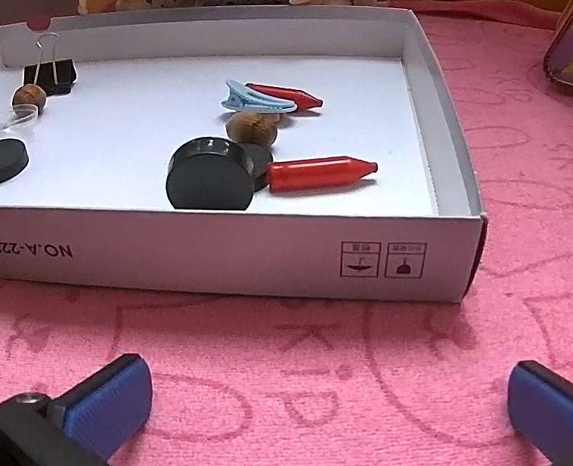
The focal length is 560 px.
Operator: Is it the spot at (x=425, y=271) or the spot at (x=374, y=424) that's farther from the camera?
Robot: the spot at (x=425, y=271)
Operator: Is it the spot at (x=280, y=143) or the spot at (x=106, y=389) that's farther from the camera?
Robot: the spot at (x=280, y=143)
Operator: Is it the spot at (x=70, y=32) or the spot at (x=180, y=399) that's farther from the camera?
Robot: the spot at (x=70, y=32)
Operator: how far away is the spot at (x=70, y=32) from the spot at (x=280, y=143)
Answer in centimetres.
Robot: approx. 20.6cm
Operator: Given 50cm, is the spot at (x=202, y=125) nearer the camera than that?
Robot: yep
